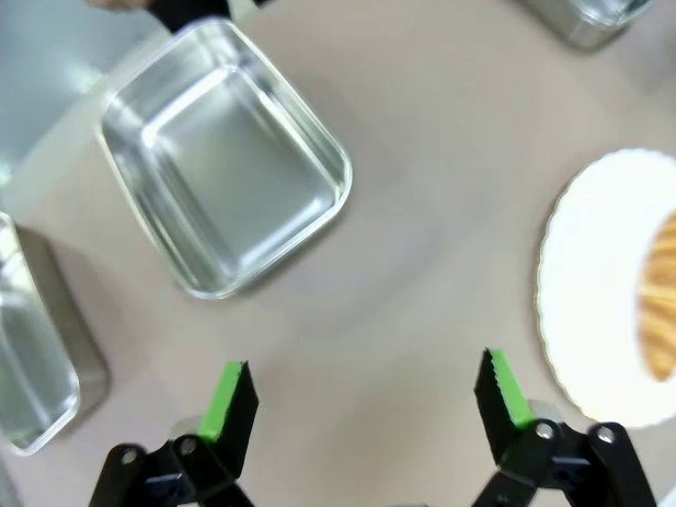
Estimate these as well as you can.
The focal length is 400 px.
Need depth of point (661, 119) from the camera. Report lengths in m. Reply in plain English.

Around 0.271 m.

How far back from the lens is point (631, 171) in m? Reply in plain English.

Around 0.257 m.

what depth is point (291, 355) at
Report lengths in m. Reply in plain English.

Roughly 0.273 m from the viewpoint.

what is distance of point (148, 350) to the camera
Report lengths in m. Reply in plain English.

Roughly 0.281 m from the viewpoint.

